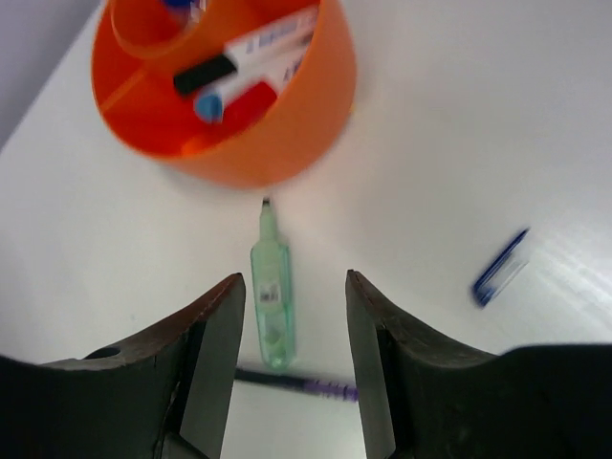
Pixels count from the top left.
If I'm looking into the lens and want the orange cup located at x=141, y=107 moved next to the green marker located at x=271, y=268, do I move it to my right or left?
left
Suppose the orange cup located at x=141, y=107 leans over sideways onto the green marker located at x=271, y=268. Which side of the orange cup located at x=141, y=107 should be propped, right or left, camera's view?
right
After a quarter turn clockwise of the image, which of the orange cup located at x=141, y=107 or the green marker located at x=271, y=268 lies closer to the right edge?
the orange cup
